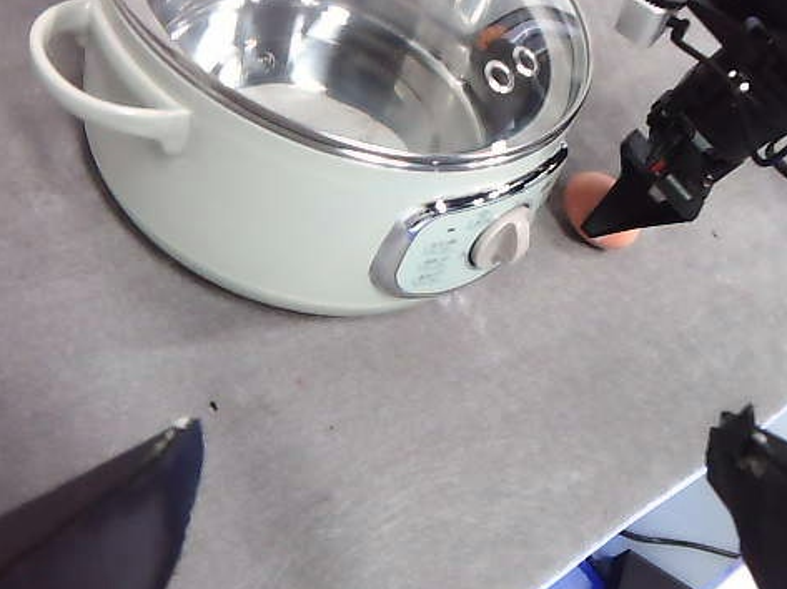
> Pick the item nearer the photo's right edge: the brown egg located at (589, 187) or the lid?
The brown egg
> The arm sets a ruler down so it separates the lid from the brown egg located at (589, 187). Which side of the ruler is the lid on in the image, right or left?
Left
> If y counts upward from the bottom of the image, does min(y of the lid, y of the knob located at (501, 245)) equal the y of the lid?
No
